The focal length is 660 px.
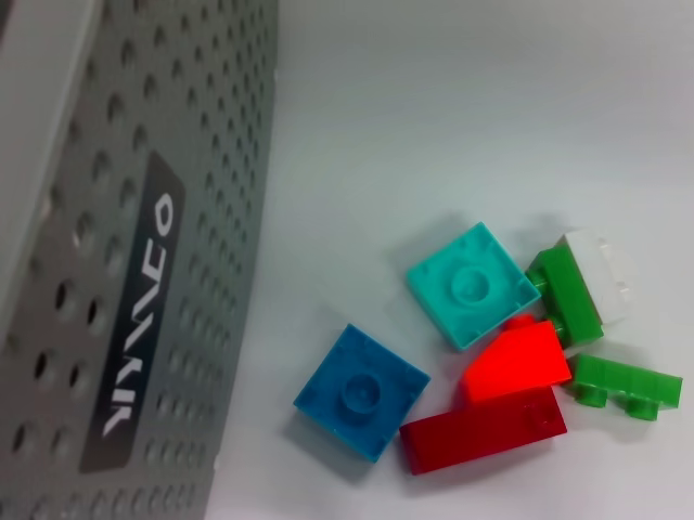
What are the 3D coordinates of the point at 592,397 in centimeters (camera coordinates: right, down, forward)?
(7.8, 4.1, 20.6)

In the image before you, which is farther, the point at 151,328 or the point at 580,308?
the point at 580,308

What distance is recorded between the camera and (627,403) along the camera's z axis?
0.687 ft

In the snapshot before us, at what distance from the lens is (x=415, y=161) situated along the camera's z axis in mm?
241

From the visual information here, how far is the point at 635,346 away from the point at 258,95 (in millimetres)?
147

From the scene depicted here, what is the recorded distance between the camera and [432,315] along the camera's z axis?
0.724 ft

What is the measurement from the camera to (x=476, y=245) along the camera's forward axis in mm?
221

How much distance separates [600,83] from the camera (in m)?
0.247

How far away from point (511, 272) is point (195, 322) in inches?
4.26

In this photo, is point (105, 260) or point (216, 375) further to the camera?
point (216, 375)

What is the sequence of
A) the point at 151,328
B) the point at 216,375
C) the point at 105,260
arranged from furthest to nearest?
the point at 216,375 → the point at 151,328 → the point at 105,260

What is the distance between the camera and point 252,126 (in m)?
0.200

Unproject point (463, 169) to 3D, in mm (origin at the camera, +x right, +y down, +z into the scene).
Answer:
(45, -34, 239)

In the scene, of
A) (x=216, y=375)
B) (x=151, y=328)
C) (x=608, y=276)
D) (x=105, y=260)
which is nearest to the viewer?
(x=105, y=260)

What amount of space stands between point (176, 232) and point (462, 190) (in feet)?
0.416

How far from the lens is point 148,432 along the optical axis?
0.137 metres

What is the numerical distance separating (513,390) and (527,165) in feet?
0.273

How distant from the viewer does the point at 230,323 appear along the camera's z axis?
7.61 inches

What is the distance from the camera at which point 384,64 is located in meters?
0.253

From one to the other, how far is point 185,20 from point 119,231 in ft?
0.163

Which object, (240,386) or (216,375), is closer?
(216,375)

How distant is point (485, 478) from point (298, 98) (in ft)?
0.491

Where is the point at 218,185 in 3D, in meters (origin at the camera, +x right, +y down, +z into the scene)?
(-0.030, -0.020, 0.167)
